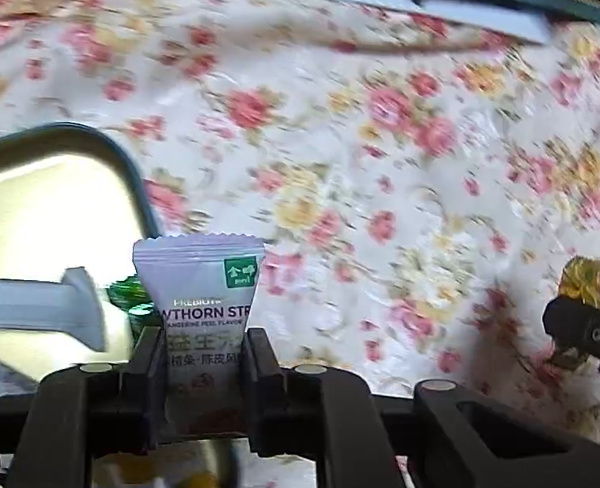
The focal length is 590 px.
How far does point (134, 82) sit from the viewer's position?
0.285 metres

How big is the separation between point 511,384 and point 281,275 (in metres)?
0.149

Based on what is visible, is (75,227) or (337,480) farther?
(75,227)

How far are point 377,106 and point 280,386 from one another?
0.246m

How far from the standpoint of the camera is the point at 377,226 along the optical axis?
31.3cm

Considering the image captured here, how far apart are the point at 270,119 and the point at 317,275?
0.086 meters

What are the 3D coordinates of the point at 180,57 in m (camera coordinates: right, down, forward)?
(-0.060, -0.095, 0.285)

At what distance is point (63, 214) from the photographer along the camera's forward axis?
10.63 inches

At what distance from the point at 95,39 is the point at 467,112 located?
0.216 meters

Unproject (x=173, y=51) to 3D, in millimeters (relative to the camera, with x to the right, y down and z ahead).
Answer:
(-63, -98, 281)

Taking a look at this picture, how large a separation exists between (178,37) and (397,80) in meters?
0.131

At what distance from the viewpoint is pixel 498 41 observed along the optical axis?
0.345 metres

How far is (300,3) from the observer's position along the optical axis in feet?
0.978

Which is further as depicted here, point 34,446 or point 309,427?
point 309,427

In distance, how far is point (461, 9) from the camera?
1.089 ft

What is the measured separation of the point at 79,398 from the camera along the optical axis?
3.44 inches

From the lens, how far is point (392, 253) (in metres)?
0.312

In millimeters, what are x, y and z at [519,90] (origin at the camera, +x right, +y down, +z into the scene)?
(143, -95, 348)

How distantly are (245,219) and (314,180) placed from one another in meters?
0.042

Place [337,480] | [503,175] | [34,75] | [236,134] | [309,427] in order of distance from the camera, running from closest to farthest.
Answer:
[337,480] → [309,427] → [34,75] → [236,134] → [503,175]

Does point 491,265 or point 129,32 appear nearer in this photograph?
point 129,32

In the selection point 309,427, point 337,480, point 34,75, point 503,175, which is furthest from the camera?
point 503,175

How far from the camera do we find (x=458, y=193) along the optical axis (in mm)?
328
